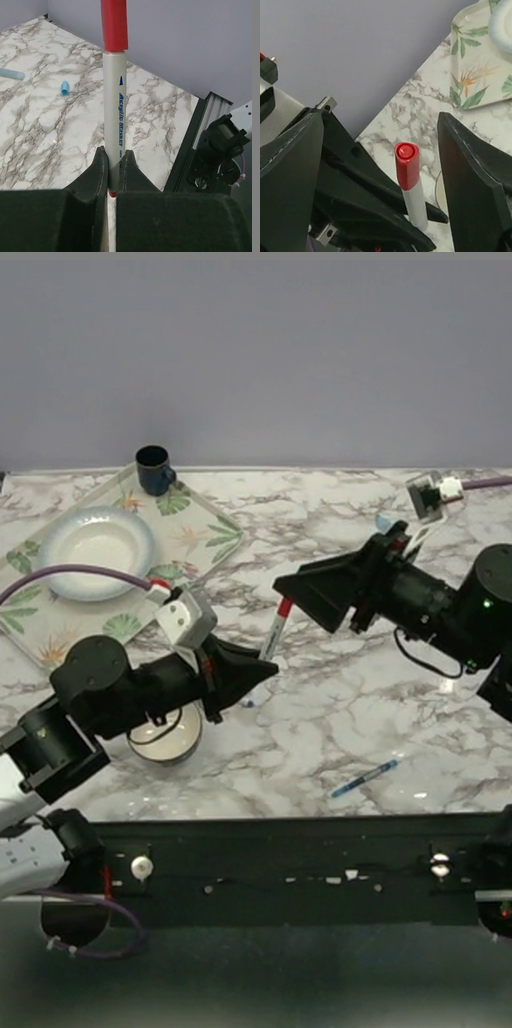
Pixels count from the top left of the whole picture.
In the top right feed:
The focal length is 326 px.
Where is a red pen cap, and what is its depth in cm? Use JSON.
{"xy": [405, 165], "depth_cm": 15.9}
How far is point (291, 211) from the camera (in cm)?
9.9
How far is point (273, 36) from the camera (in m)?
0.67
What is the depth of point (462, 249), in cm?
9.8
